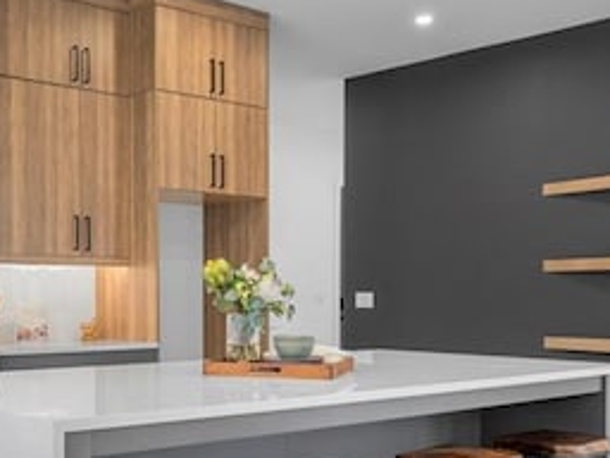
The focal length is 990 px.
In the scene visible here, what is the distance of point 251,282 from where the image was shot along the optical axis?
315cm

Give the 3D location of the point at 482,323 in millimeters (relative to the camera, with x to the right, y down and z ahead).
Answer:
(1224, 672, 7203)

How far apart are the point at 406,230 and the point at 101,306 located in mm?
2754

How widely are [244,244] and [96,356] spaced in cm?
148

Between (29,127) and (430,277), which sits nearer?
(29,127)

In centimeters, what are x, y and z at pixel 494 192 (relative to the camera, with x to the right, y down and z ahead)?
(129, -24, 722)

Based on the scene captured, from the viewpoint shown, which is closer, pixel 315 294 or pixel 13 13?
pixel 13 13

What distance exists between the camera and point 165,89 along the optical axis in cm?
564

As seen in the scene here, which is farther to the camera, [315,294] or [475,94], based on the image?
[315,294]

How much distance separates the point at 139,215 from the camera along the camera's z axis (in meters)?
5.62

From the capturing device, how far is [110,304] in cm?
578

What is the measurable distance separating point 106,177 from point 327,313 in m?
4.00

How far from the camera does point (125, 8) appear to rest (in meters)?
5.74

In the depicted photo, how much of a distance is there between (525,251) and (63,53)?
3.42m

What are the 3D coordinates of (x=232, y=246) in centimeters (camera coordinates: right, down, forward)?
(-47, 12, 640)

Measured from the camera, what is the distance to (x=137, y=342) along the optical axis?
5576 millimetres

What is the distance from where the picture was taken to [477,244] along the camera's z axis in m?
7.29

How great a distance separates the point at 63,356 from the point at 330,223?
4560 millimetres

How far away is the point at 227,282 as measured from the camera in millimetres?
3122

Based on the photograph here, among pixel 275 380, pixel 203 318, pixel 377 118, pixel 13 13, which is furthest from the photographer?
pixel 377 118

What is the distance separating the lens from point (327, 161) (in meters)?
9.33

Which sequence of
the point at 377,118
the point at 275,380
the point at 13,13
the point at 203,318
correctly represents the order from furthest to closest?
the point at 377,118
the point at 203,318
the point at 13,13
the point at 275,380

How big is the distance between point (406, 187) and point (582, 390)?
156 inches
